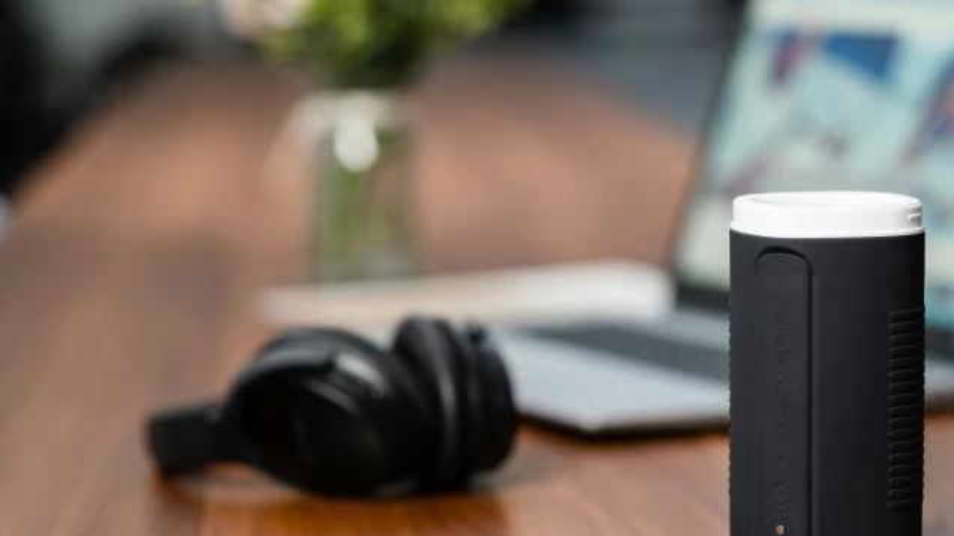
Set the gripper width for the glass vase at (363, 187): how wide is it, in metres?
It's about 0.07 metres across.
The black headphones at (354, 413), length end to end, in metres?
0.17 metres end to end.
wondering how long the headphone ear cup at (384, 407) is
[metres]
Probably 0.08 metres.
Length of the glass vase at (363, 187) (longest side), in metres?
Best guess, 0.14 metres.
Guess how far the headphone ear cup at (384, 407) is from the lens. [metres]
I'd say 1.20 metres.
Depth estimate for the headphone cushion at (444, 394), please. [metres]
The camera is 1.21 metres from the headphone cushion at (444, 394).
